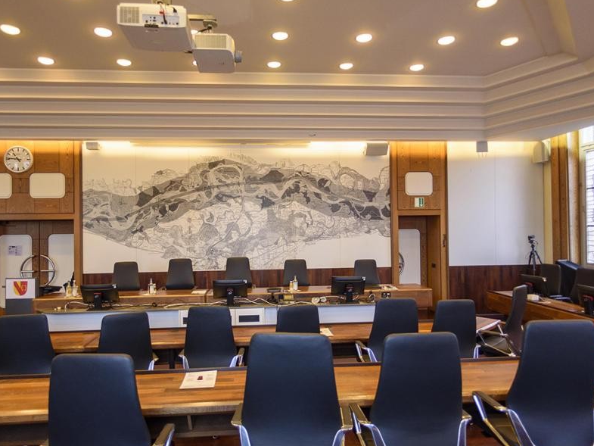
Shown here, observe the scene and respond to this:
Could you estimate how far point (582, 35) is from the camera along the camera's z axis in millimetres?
4687

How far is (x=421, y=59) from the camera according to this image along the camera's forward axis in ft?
18.5

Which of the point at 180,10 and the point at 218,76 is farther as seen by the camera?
the point at 218,76

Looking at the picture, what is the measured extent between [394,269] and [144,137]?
5.07 meters

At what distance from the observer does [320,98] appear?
6361mm

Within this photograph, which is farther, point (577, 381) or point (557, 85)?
point (557, 85)

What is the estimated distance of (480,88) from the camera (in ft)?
20.9

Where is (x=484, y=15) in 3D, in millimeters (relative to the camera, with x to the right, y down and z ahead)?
(1909, -2107, 4522)

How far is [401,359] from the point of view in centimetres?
197

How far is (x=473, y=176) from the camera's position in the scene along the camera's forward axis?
8.43 meters

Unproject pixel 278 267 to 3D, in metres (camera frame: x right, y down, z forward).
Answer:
(-0.37, 0.86, 8.11)

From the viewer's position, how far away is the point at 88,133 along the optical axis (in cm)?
681

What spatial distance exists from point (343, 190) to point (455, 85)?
9.05 feet

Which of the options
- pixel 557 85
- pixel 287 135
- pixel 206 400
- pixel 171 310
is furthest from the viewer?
pixel 287 135

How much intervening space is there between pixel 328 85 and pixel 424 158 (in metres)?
3.08

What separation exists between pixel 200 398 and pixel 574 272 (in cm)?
647

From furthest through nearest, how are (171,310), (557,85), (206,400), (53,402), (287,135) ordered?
1. (287,135)
2. (557,85)
3. (171,310)
4. (206,400)
5. (53,402)

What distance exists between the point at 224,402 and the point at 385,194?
6.71m

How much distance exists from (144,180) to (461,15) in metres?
5.77

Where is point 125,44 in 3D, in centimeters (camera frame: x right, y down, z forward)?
(-198, -205, 502)

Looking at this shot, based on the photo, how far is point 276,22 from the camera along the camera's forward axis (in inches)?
180

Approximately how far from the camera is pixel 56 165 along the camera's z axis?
7.63m

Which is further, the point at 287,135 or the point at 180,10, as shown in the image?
the point at 287,135
